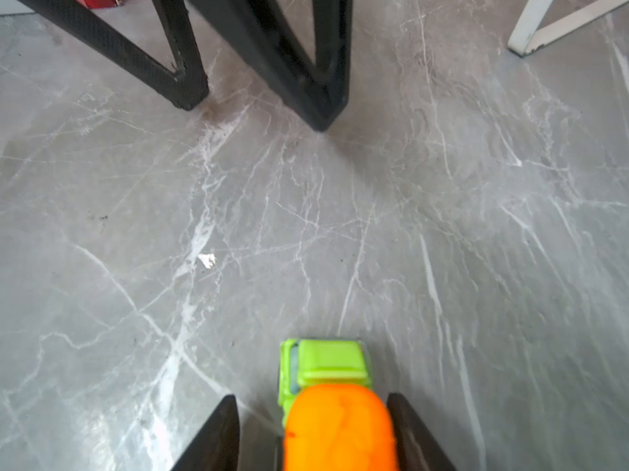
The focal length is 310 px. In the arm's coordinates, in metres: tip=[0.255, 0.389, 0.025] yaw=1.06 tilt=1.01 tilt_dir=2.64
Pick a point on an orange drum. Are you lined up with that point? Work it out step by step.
Orange drum: pixel (340, 452)
Spot straight below the gripper: (308, 409)
Error right in the picture ≈ 0.008 m
Error up in the picture ≈ -0.009 m
Picture right, in the arm's axes = (cos(yaw), sin(yaw)) = (cos(1.06), sin(1.06)) = (0.489, 0.872)
Picture up, in the arm's axes = (-sin(yaw), cos(yaw)) = (-0.872, 0.489)
Move = error right × picture right + error up × picture up = 0.008 × (0.489, 0.872) + (-0.009) × (-0.872, 0.489) = (0.012, 0.003) m
Goal = tip + move = (0.255, 0.389) + (0.012, 0.003) = (0.267, 0.392) m
Distance to move = √(0.012² + 0.003²) = 0.012 m
Lined up (within 0.02 m)? 0.012 < 0.02, so yes
